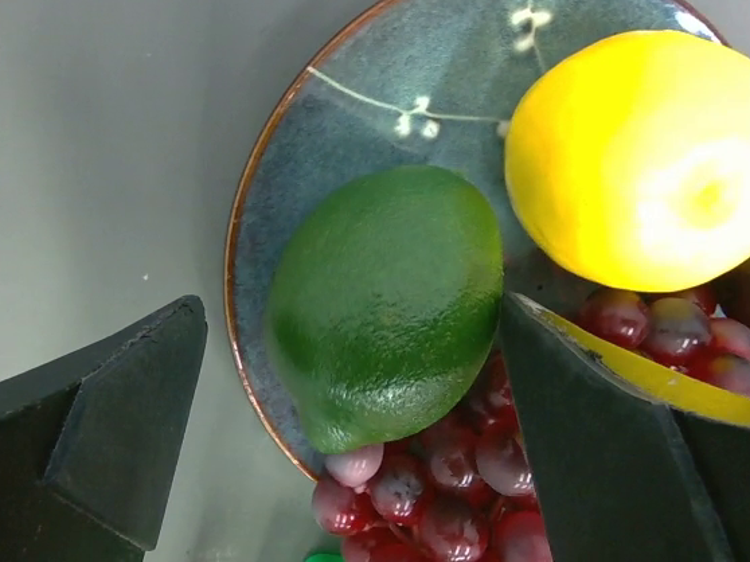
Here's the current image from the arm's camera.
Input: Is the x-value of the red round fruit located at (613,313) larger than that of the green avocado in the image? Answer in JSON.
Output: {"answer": "yes"}
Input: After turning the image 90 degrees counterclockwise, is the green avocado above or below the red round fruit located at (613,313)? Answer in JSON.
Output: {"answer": "below"}
